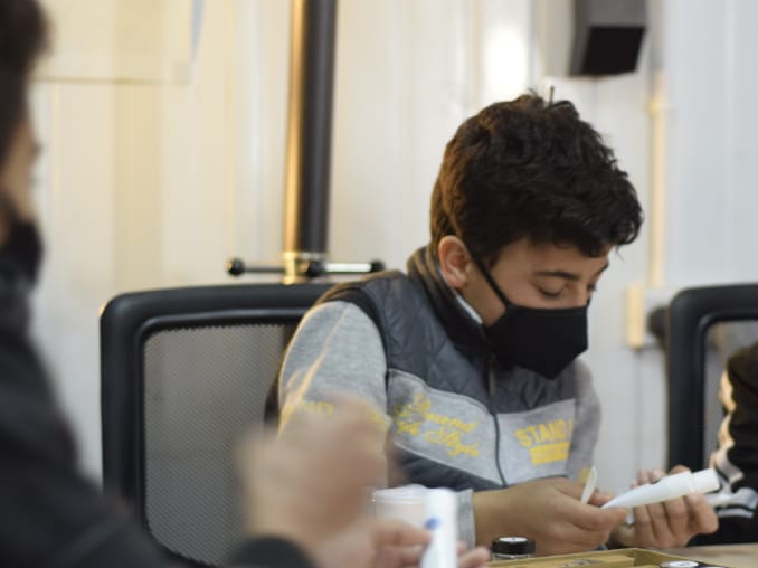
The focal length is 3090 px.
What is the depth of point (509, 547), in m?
3.16
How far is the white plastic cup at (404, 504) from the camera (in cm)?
293.6
